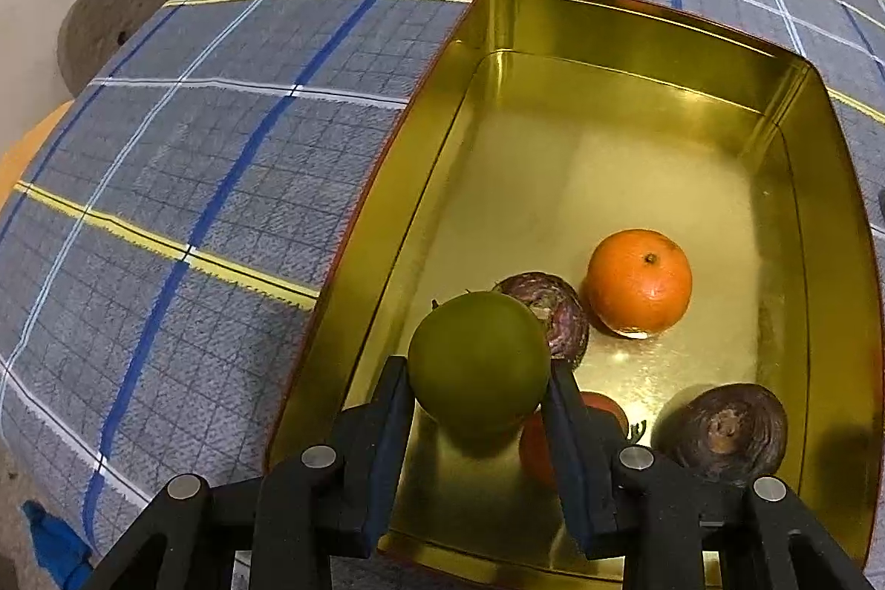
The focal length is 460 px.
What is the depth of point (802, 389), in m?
0.14
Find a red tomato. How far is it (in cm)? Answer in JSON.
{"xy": [532, 443], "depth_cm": 13.0}
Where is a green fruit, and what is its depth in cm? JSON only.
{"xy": [479, 357], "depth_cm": 9.9}
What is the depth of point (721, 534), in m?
0.06
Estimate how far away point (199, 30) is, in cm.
28.1
